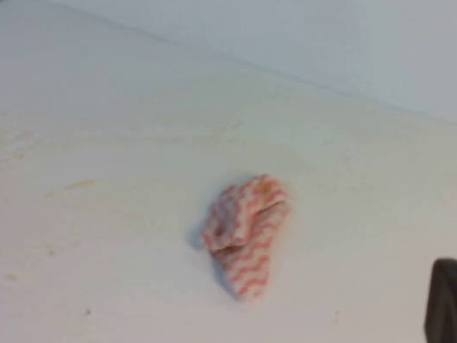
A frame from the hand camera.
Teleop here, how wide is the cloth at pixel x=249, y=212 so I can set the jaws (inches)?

Around 2.6 in

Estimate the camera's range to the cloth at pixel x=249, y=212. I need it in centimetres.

Around 48.6 cm

